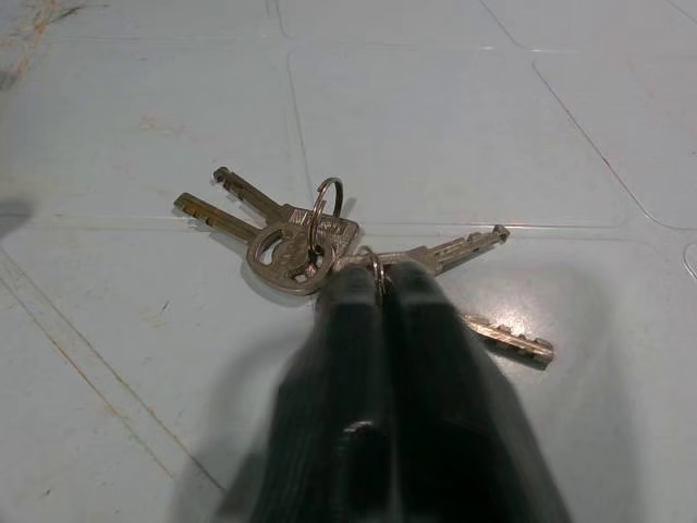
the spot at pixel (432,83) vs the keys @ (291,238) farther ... the spot at pixel (432,83)
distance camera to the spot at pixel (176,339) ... 10.3 centimetres
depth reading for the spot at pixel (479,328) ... 10.6 centimetres
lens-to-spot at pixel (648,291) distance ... 11.7 centimetres
